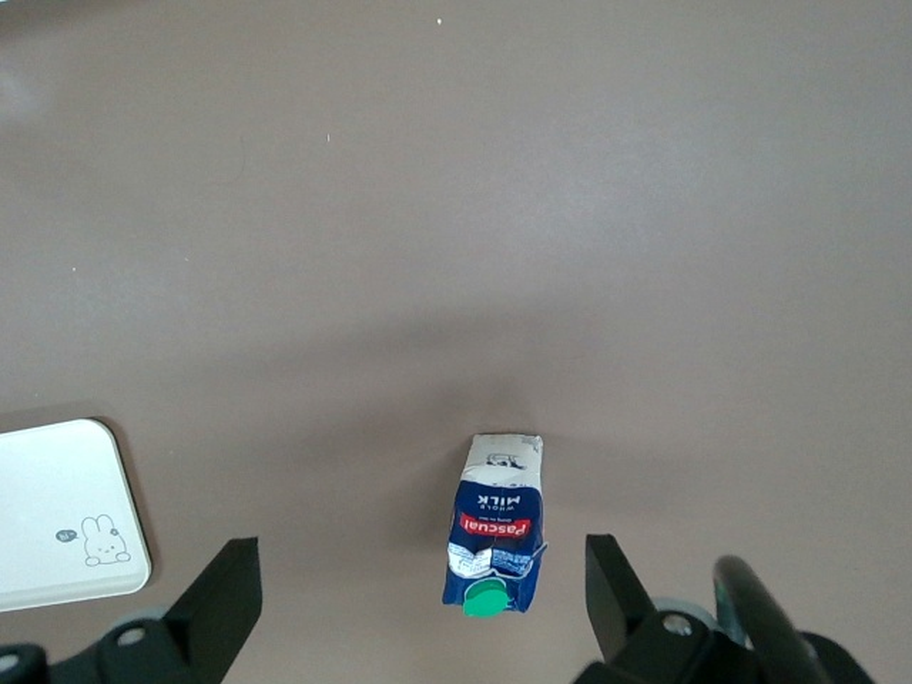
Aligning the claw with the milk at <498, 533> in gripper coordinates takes 4.3 cm right and 11.7 cm down.
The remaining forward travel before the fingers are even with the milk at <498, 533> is 25.2 cm.
